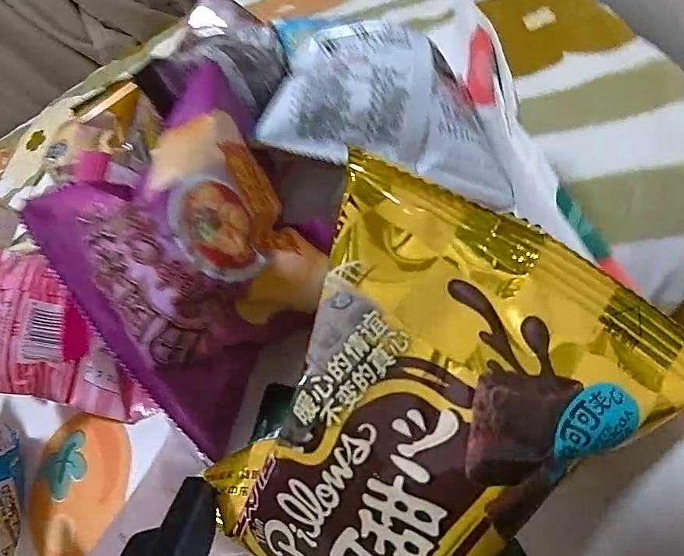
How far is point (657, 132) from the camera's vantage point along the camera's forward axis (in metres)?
0.415

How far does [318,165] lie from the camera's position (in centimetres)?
19.5

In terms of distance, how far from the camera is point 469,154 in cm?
19.6

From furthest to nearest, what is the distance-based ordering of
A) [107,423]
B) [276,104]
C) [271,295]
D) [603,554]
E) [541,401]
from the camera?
[107,423]
[276,104]
[271,295]
[603,554]
[541,401]

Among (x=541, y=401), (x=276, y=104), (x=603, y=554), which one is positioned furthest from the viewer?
(x=276, y=104)

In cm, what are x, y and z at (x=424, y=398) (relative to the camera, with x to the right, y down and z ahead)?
(1.2, 1.7, 6.9)

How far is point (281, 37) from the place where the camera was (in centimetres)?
22.1

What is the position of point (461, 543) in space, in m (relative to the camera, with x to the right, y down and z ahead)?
(0.019, 0.041, 0.065)

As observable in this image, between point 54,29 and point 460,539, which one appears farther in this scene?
point 54,29

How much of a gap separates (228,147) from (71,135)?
0.176 m

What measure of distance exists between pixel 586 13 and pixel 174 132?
2.128 feet

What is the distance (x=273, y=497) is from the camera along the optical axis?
0.085 metres

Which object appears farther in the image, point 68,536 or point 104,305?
point 68,536

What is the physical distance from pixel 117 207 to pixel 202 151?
3.2cm

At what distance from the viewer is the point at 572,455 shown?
0.194 feet

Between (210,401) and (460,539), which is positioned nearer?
(460,539)

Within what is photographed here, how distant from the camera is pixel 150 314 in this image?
14.3 centimetres

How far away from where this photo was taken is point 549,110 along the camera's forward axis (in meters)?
0.488

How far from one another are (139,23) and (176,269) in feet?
4.500

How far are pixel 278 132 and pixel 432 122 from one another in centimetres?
6.2

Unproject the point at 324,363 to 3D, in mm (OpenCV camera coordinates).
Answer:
(-3, 14, 80)

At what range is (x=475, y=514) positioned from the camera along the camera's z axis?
64 mm
